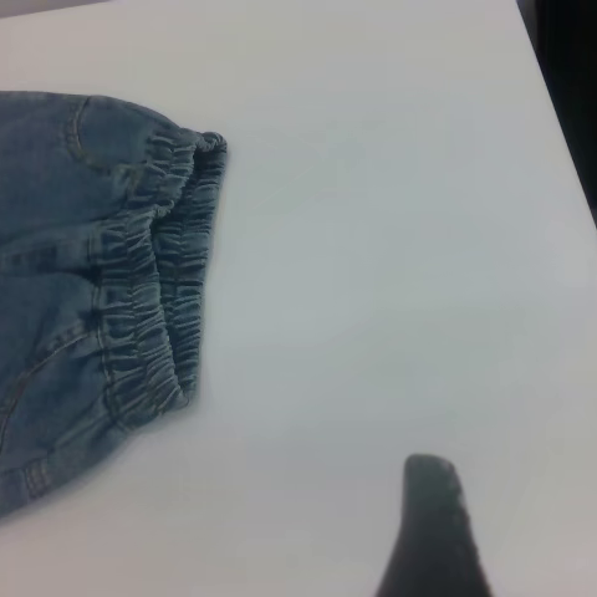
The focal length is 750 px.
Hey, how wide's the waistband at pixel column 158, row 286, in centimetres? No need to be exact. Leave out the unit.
7
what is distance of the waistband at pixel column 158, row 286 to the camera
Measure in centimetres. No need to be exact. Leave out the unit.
49
